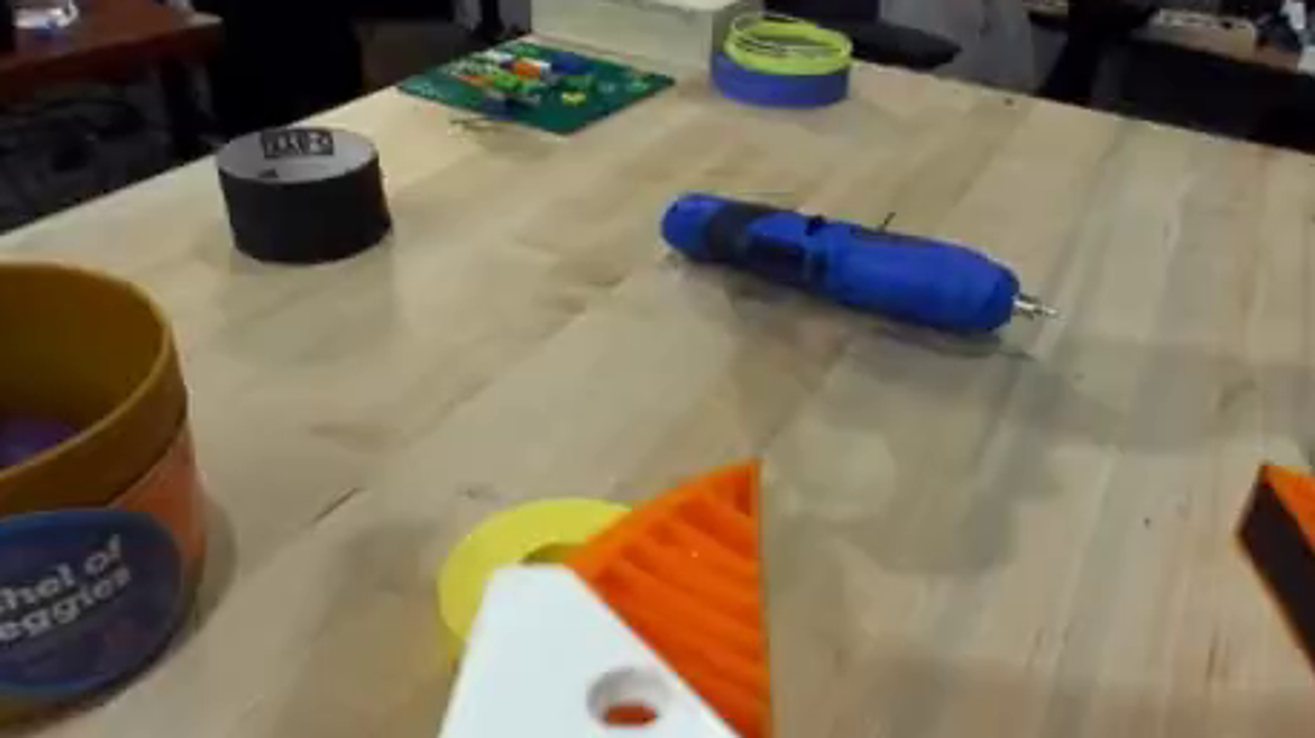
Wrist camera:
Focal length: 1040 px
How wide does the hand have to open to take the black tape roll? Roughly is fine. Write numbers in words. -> eight centimetres
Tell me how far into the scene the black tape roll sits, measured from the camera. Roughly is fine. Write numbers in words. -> fifty-seven centimetres
